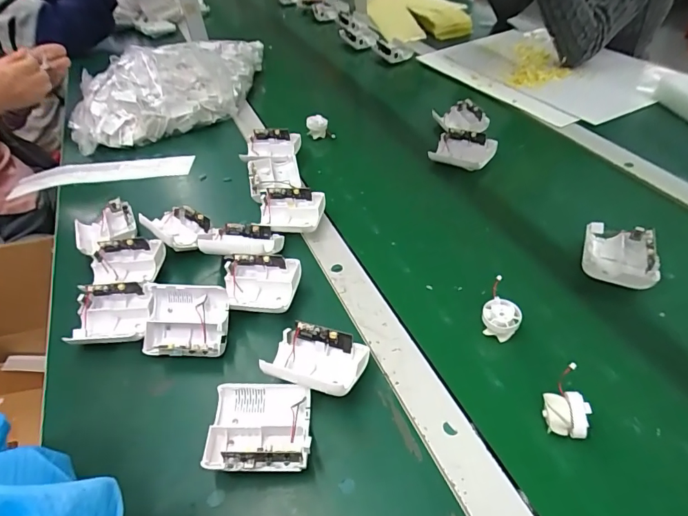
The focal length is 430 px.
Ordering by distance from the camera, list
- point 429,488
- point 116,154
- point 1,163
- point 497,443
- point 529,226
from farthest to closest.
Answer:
point 1,163
point 116,154
point 529,226
point 497,443
point 429,488

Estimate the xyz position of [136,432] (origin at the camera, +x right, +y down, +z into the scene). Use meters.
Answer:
(-0.184, 0.154, 0.377)

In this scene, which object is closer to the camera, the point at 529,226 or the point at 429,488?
the point at 429,488

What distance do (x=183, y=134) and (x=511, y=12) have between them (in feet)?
2.847

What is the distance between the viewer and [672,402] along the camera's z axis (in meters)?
0.362

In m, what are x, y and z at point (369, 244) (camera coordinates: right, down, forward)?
(0.032, -0.017, 0.532)

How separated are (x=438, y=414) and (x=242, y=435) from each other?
6.53 inches

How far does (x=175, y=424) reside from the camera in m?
0.381

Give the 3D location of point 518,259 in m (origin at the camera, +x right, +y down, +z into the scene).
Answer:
(0.205, 0.001, 0.503)

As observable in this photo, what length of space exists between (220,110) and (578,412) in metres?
0.709

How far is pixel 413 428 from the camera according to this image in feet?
1.171

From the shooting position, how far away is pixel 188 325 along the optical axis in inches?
16.74

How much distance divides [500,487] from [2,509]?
313mm

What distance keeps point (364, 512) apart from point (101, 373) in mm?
281

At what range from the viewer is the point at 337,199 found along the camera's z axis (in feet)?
2.005

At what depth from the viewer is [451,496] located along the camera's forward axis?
31.9cm

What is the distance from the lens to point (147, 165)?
0.688 meters

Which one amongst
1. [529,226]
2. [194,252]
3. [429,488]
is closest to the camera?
[429,488]

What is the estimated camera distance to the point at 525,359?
0.397 meters

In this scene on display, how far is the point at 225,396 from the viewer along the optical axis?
365 millimetres

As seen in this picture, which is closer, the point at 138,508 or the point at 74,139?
the point at 138,508

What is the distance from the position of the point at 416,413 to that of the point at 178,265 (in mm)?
333

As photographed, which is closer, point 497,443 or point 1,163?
point 497,443
